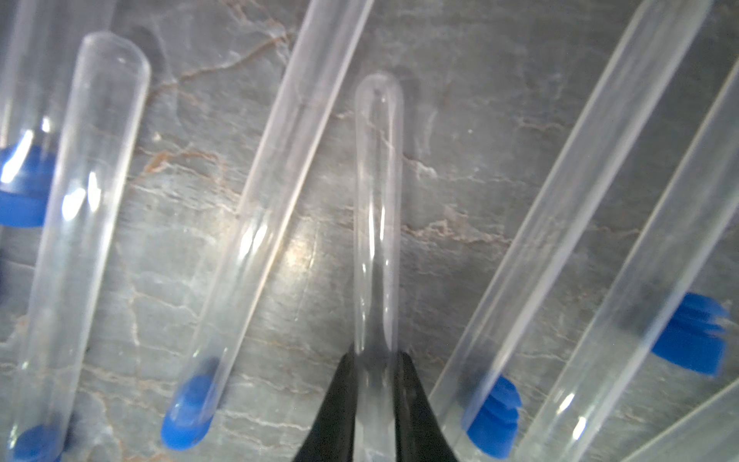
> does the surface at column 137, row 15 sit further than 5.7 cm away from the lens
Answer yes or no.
Yes.
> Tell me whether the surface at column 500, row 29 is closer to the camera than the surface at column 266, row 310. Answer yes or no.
Yes.
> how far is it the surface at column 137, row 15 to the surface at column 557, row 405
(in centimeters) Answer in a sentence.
The distance is about 18.4 cm.
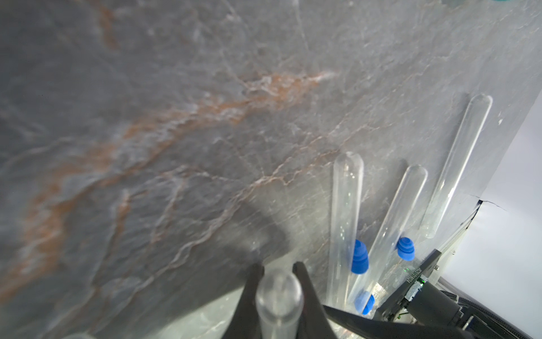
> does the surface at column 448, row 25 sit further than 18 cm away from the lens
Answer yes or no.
No.
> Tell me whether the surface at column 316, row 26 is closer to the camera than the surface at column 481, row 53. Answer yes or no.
Yes.
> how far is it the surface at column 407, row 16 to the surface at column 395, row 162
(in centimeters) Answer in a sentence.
The distance is about 7.8 cm.
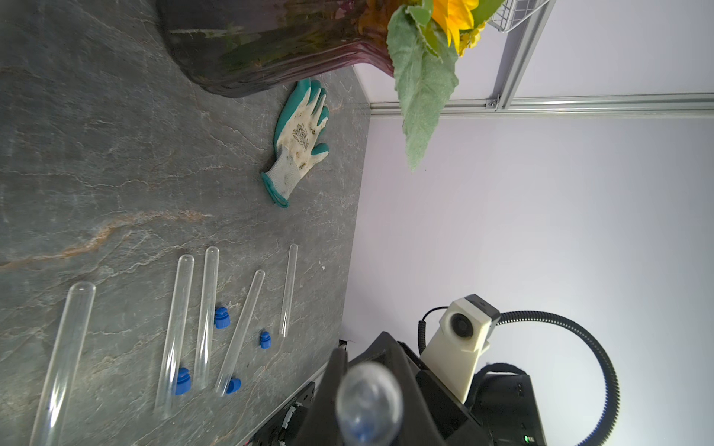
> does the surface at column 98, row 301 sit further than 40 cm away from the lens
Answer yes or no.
No.
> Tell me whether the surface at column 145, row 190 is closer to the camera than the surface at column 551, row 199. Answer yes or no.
Yes.
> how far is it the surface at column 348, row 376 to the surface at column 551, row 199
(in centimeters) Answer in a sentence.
The distance is about 80.3 cm.
